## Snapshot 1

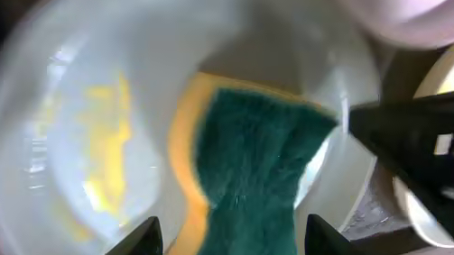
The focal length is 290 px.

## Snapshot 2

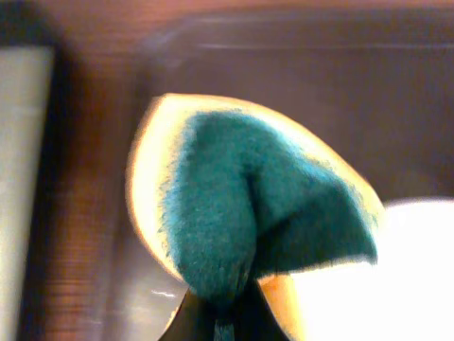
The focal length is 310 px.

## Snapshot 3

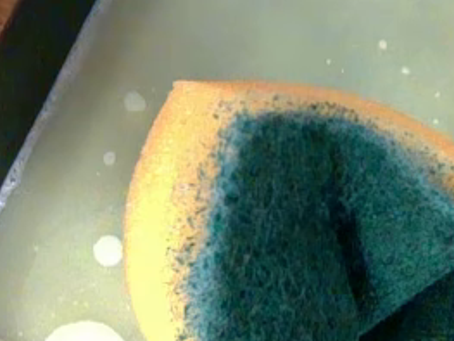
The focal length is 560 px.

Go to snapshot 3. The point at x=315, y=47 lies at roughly 21 cm from the camera.
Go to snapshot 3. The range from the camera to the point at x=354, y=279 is 8 cm.
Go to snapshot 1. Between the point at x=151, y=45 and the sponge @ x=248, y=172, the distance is 7 cm.
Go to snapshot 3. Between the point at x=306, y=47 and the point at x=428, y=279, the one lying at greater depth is the point at x=306, y=47.
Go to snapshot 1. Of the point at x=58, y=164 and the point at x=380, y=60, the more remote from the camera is the point at x=380, y=60.
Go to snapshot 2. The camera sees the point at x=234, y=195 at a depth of 8 cm.
